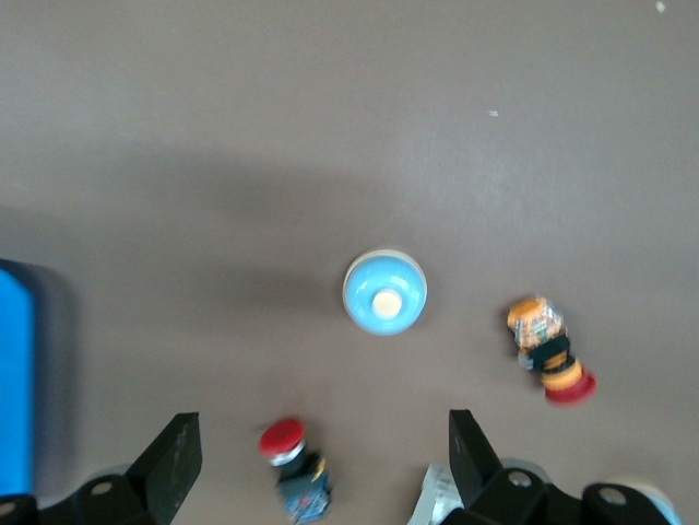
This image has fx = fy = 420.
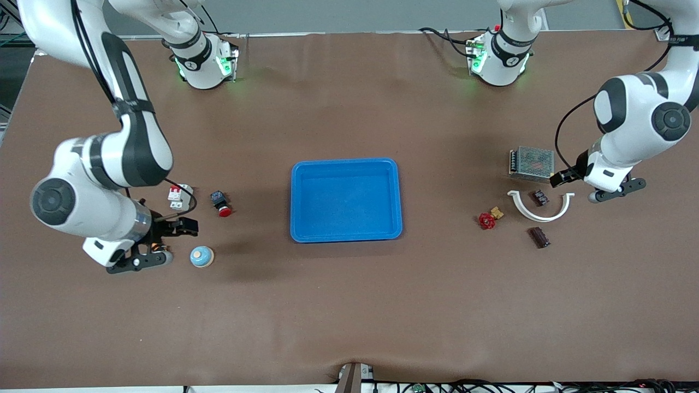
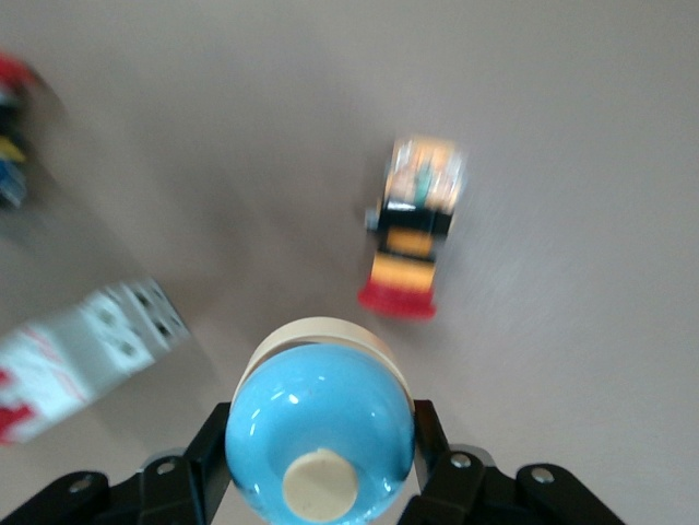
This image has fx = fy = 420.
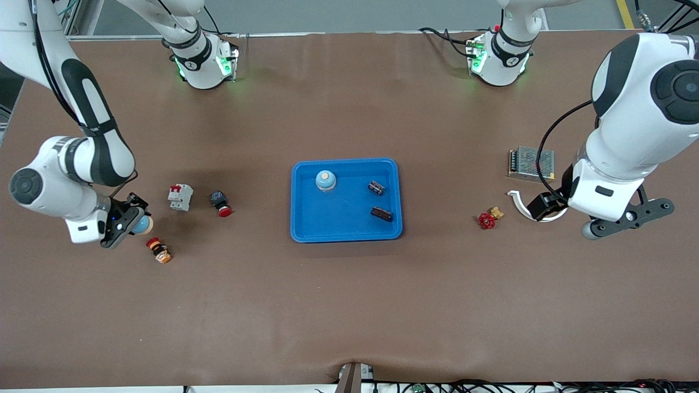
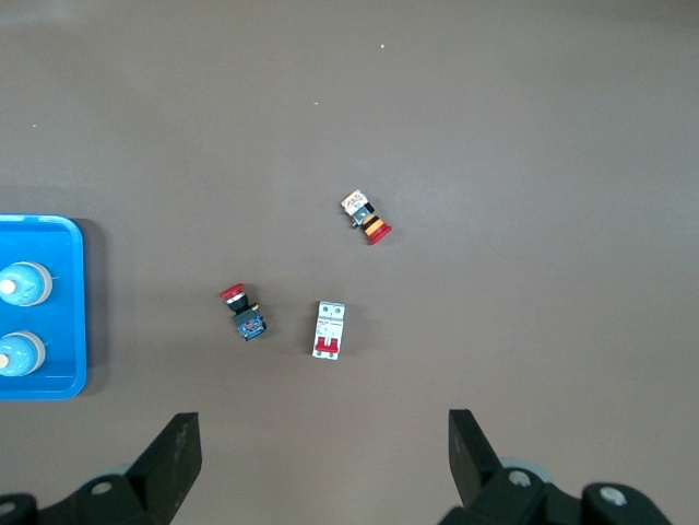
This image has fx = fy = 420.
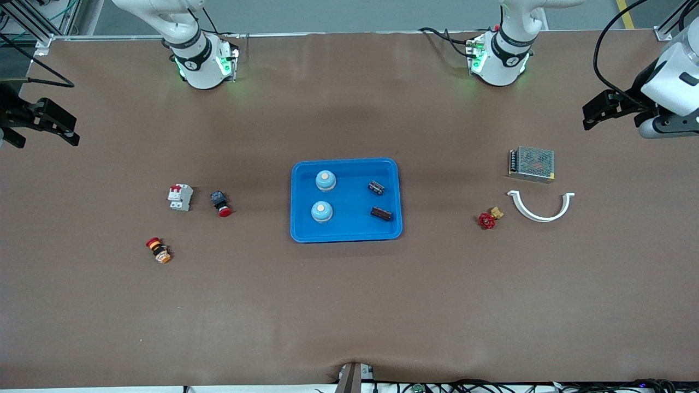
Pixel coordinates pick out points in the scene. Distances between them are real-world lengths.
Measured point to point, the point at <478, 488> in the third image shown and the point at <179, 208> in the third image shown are 19.4 cm apart.
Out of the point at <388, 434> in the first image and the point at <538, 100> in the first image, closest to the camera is the point at <538, 100> in the first image.
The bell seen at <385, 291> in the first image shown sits 29.4 cm from the camera.
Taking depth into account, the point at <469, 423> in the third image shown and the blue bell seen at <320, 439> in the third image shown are 14.6 cm apart.
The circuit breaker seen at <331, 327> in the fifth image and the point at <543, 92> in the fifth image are 46.5 cm apart.
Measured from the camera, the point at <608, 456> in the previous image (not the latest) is 66.9 cm away.
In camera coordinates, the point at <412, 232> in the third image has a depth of 19.0 cm.
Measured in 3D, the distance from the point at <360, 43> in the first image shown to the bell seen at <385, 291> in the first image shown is 17.7 cm.
